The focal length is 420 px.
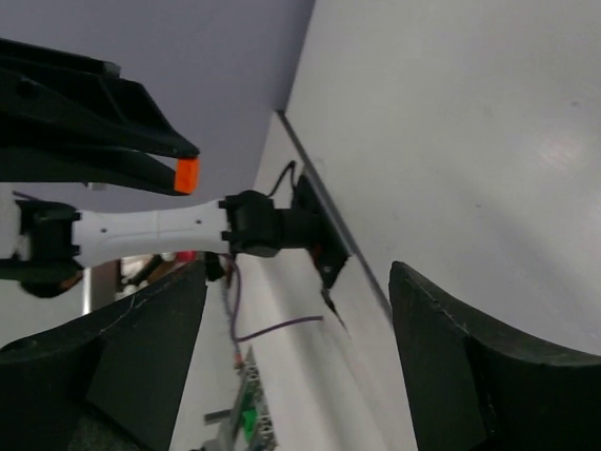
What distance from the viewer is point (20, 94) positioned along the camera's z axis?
192 millimetres

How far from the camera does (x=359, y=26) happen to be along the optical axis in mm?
540

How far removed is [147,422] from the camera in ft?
0.322

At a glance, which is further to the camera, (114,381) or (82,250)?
(82,250)

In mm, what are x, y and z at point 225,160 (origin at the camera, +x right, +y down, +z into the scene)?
(-159, -138, 881)

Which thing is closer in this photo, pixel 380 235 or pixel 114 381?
pixel 114 381

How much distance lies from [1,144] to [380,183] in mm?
386

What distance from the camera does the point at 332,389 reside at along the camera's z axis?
25.11 inches

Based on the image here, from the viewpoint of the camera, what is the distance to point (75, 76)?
0.717 ft

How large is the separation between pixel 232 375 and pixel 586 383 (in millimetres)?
2538

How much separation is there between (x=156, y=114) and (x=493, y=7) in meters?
0.294

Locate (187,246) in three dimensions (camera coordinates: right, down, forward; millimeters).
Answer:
(-152, 28, 563)

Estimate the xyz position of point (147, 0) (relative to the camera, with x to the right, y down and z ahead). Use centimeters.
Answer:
(-23.8, -35.0, 63.6)

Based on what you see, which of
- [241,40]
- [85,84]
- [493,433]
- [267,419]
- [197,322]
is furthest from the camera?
[267,419]

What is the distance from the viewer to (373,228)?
20.32 inches

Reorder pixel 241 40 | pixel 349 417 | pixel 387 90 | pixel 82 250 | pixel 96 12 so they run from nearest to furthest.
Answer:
pixel 387 90 < pixel 82 250 < pixel 349 417 < pixel 96 12 < pixel 241 40

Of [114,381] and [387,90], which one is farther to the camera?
[387,90]

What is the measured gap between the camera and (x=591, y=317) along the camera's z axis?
27.1 cm

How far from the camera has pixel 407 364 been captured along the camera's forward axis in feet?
0.383

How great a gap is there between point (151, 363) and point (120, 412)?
1.6cm

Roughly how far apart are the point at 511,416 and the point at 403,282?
0.065m

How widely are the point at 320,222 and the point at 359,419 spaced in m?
0.281

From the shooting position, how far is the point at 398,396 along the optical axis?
1.519ft
